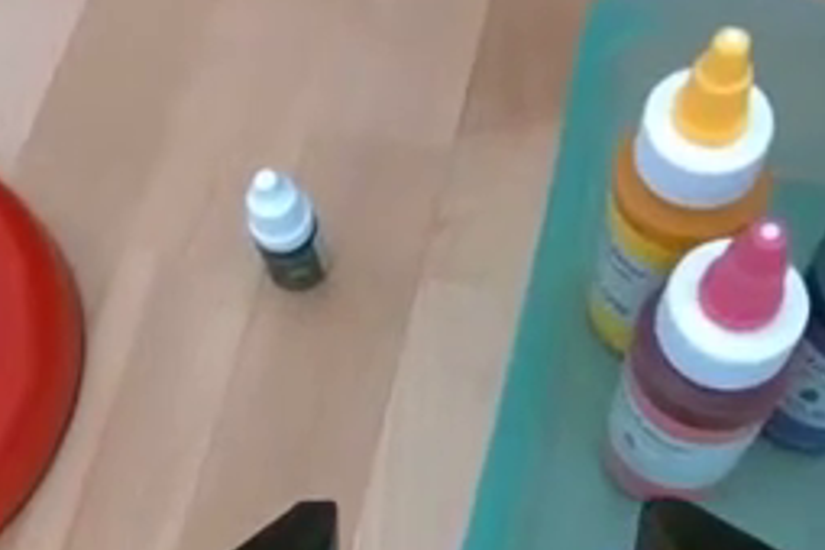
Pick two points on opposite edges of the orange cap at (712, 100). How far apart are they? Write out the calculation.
Actual size ~ 2.4 cm
Endpoints: (706, 145), (724, 30)
Size in the image = sqrt((724 - 706)**2 + (145 - 30)**2) = 116 px
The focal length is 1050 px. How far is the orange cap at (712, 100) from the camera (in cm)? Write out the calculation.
Distance = focal length * actual size / size in the image = 1050 * 2.4 / 116 = 21.7 cm
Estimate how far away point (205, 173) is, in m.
0.34
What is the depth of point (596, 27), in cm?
26.7
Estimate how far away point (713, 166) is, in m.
0.21
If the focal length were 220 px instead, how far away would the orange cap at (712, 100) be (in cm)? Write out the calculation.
Distance = focal length * actual size / size in the image = 220 * 2.4 / 116 = 4.6 cm
